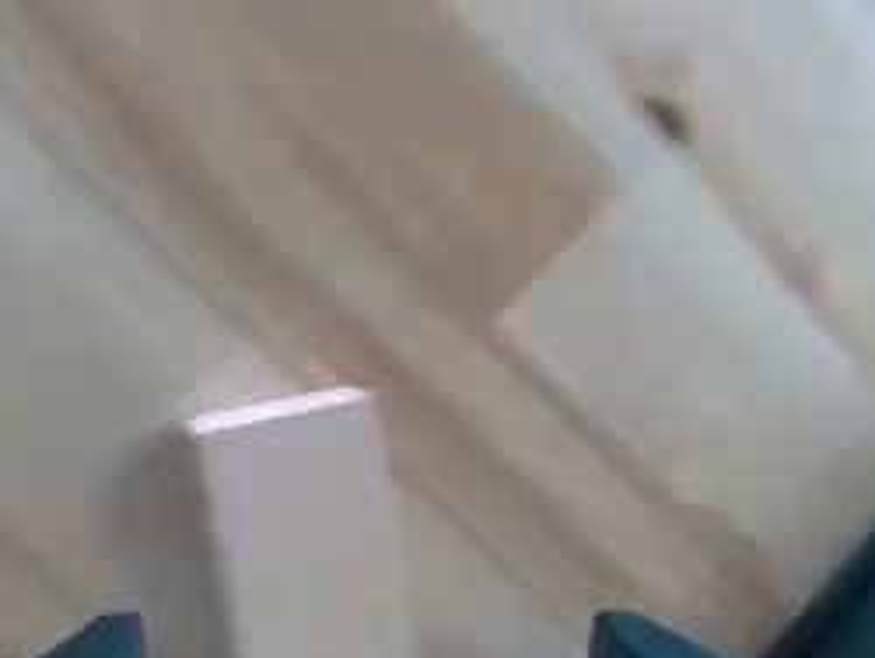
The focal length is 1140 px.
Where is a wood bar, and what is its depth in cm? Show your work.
Pixel: (316, 586)
Endpoints: (221, 594), (400, 561)
Apparent span = √((400 − 221)² + (594 − 561)²) = 182 px
True span ≈ 3.1 cm
Distance from the camera = focal length × true span / apparent span = 1140 × 3.1 / 182 = 19.4 cm
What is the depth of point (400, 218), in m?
0.20
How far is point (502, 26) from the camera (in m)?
0.20
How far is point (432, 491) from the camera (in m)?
0.21
